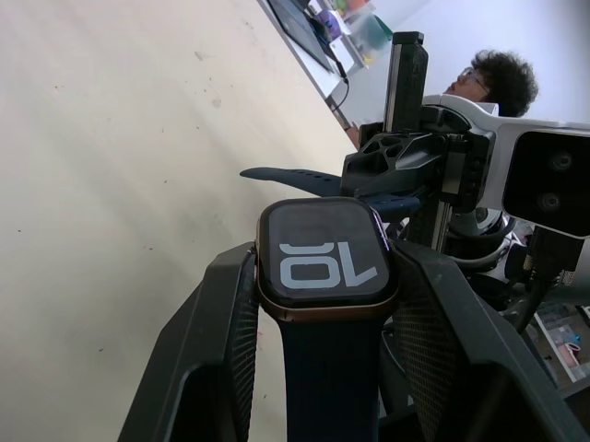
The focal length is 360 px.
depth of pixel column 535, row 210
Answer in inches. 6.0 in
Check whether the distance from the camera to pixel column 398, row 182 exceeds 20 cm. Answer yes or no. No
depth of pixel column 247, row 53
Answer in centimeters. 41.5 cm
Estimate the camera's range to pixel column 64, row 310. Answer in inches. 4.9 in
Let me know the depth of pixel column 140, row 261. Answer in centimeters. 16.1 cm
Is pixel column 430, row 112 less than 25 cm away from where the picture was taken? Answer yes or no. Yes
